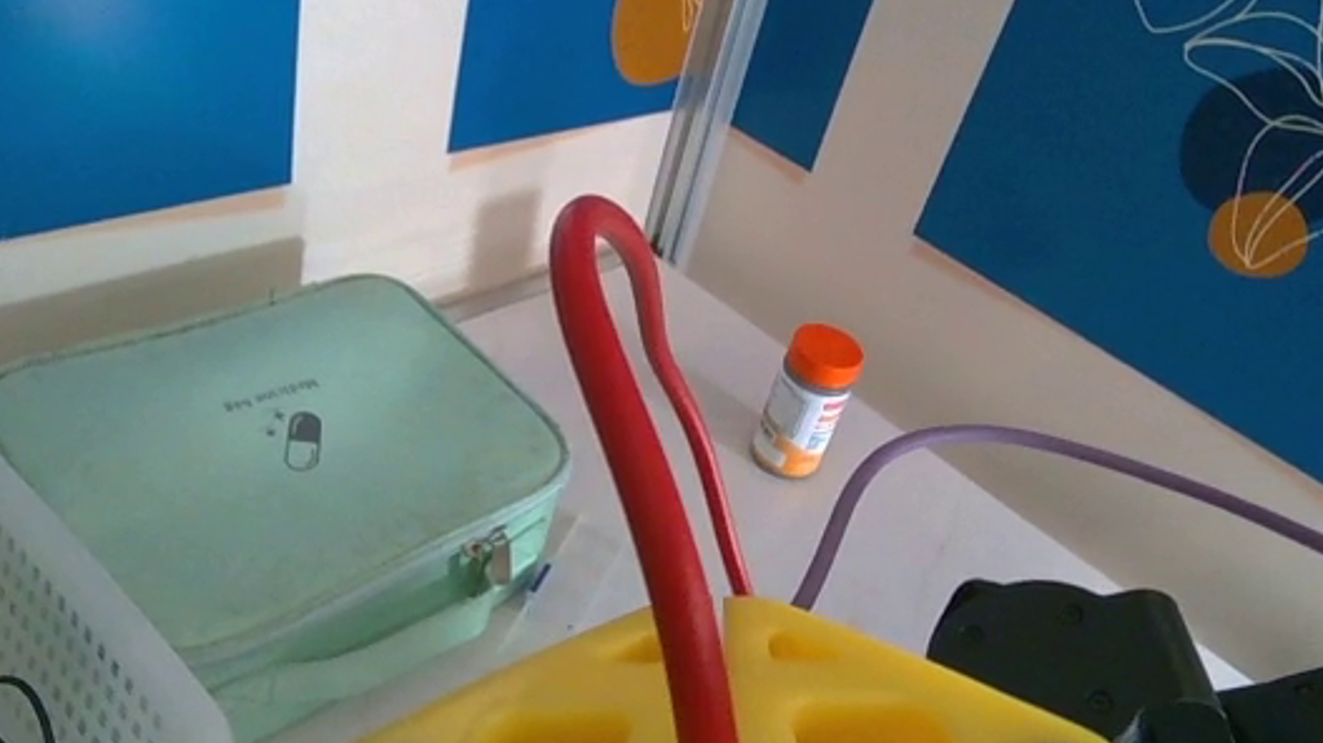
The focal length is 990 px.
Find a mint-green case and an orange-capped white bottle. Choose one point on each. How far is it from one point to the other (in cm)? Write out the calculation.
Mint-green case: pixel (305, 473), depth ≈ 50.4 cm
Orange-capped white bottle: pixel (822, 365), depth ≈ 67.7 cm
Gap in the image plane ≈ 28.8 cm
Depth gap = 67.7 - 50.4 = 17.3 cm
Distance = sqrt(gap in the image plane^2 + depth gap^2) = sqrt(28.8^2 + 17.3^2) = 33.6 cm
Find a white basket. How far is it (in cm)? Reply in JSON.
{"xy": [3, 596], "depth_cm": 42.7}
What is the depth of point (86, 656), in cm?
39.7
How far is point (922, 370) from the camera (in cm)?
86.4
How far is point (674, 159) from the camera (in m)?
0.95
